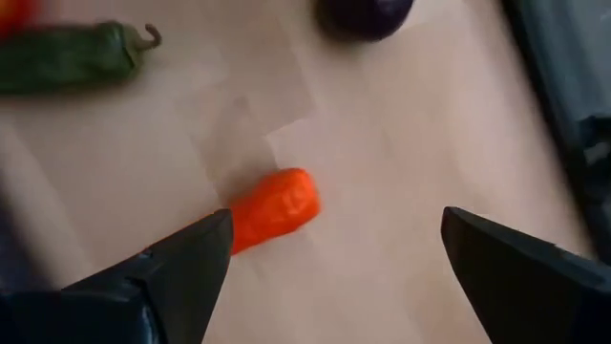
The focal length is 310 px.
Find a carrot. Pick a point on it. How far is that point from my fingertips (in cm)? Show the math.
Where the fingertips would meet: pixel (336, 225), depth ≈ 10.9 cm
Carrot: pixel (272, 207), depth ≈ 19.8 cm
Ahead = object depth - fingertip depth = 19.8 - 10.9 = 8.9 cm
Right of the fingertips ≈ -3.2 cm
Down from the fingertips ≈ 0.4 cm
Distance = √(ahead² + right² + down²) = √(8.9² + (-3.2)² + 0.4²) = 9.5 cm
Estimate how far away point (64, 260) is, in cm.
20.6
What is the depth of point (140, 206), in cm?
21.6
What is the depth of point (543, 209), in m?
0.293
